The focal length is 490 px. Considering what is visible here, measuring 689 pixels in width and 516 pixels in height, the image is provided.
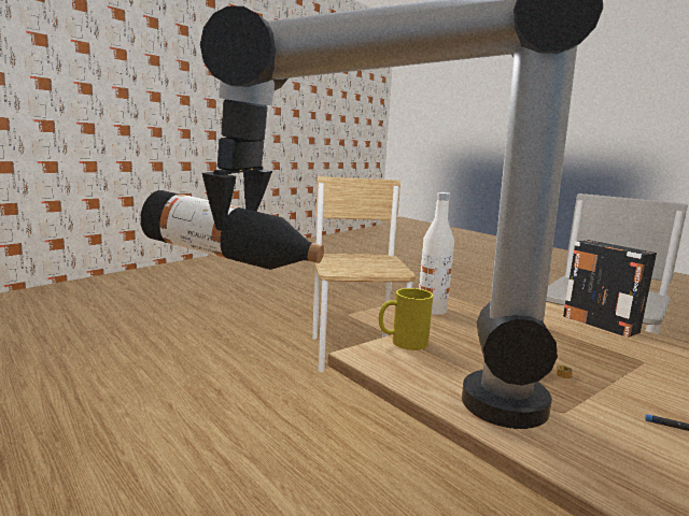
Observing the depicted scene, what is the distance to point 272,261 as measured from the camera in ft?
2.530

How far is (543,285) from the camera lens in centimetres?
72.2

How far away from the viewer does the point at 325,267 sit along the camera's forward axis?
7.356 ft

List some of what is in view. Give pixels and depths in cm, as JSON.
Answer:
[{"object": "mug", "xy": [409, 318], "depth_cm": 99.2}, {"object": "bottle", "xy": [237, 234], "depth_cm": 76.8}, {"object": "box", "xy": [609, 286], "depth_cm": 116.4}]

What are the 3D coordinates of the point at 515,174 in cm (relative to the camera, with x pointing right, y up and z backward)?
(24.2, 11.9, -69.5)

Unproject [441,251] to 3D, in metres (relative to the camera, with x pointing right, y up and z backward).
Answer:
(0.237, 0.017, -1.191)

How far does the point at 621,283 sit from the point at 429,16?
0.816 metres

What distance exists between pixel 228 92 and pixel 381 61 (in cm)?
22.7

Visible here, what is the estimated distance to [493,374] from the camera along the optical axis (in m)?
0.735

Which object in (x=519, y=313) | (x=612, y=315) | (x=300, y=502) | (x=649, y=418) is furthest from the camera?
(x=300, y=502)

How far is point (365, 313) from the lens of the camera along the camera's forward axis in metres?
1.210

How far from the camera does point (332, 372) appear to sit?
2.224 meters

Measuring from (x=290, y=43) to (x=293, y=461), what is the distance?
132.6 cm

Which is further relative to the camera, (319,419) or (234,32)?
(319,419)

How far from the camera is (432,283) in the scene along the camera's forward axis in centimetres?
121.2

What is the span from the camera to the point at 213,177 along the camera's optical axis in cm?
72.2

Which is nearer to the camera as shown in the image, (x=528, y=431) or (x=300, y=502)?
(x=528, y=431)

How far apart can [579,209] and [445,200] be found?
132.5cm
